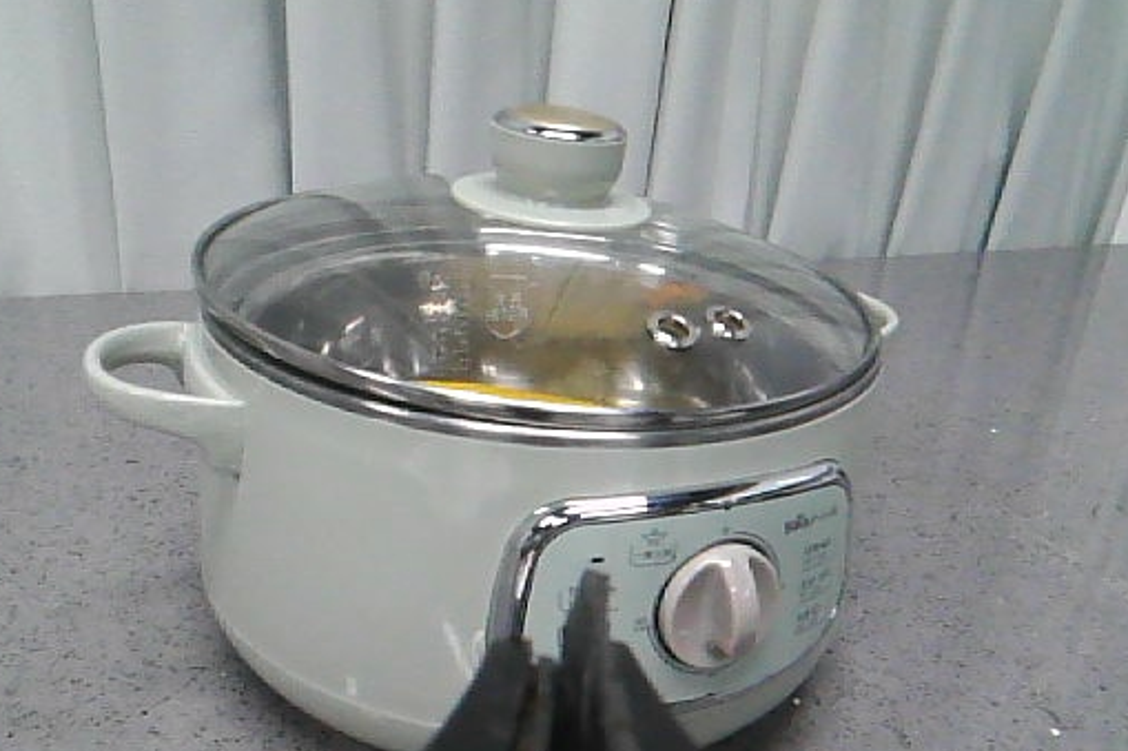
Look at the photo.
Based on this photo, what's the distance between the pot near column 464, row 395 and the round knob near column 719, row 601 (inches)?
Close to 3.6 inches.
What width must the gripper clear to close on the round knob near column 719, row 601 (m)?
roughly 0.039 metres
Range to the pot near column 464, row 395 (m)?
Roughly 0.290 metres.
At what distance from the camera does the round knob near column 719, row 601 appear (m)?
Looks like 0.306 metres.
